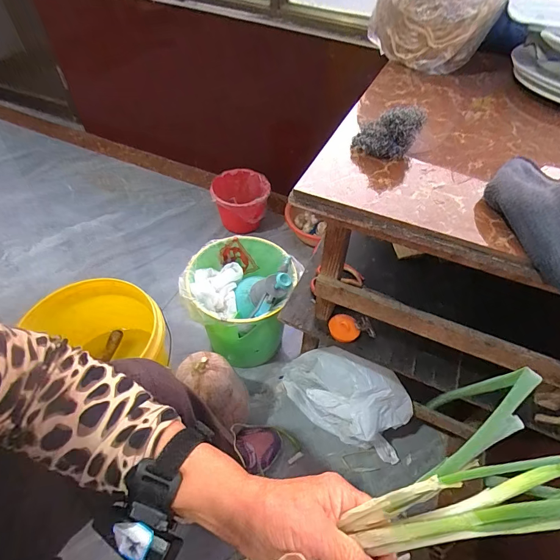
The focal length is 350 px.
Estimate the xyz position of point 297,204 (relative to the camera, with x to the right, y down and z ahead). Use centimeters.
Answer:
(2.1, -9.0, 41.9)

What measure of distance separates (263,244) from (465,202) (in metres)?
0.50

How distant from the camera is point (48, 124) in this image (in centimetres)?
170.6

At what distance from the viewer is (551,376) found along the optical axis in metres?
0.48

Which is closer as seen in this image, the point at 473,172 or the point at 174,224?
the point at 473,172

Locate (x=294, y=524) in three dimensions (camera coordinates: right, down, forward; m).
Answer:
(0.010, 0.168, 0.242)

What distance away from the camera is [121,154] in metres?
1.48

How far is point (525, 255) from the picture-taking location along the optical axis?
0.36 meters

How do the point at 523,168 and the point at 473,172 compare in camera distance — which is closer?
the point at 523,168

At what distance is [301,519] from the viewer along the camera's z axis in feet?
0.80

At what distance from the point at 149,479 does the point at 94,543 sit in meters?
0.58

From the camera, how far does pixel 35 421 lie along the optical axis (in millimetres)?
284

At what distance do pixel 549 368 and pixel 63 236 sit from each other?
1.34 meters

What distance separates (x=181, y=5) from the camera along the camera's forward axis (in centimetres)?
106.3

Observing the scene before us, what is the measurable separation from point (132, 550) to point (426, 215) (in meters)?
0.41

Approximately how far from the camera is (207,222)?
3.824ft

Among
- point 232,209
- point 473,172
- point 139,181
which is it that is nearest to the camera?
point 473,172

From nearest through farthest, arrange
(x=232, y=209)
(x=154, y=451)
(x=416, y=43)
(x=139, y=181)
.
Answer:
(x=154, y=451) < (x=416, y=43) < (x=232, y=209) < (x=139, y=181)

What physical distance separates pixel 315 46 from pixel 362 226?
89.2 centimetres

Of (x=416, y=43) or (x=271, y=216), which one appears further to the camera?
(x=271, y=216)

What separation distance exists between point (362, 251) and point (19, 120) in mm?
1904

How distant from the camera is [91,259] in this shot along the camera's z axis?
113.0cm

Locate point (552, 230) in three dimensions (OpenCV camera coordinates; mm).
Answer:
(258, -47, 333)
